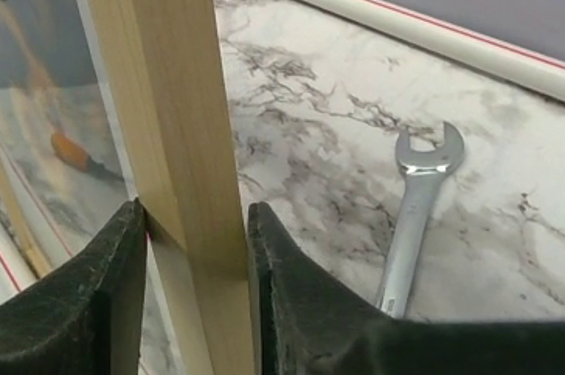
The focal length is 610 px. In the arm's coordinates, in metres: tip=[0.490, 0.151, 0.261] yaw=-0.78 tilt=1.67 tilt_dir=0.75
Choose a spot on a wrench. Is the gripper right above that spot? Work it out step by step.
Wrench: at (424, 169)
Going straight down, the gripper lands at: (203, 215)
Gap right in the picture ≈ 0.072 m
Gap up in the picture ≈ 0.195 m
Picture right, in the arm's axes = (cos(yaw), sin(yaw)) = (cos(-0.78), sin(-0.78)) = (0.711, -0.703)
Picture up, in the arm's axes = (-sin(yaw), cos(yaw)) = (0.703, 0.711)
Move = gap right × picture right + gap up × picture up = 0.072 × (0.711, -0.703) + 0.195 × (0.703, 0.711) = (0.188, 0.088) m
Target = tip + move = (0.490, 0.151) + (0.188, 0.088) = (0.678, 0.239) m
Length of the move = √(0.188² + 0.088²) = 0.208 m
Lined up (within 0.02 m)? 0.208 ≥ 0.02, so no
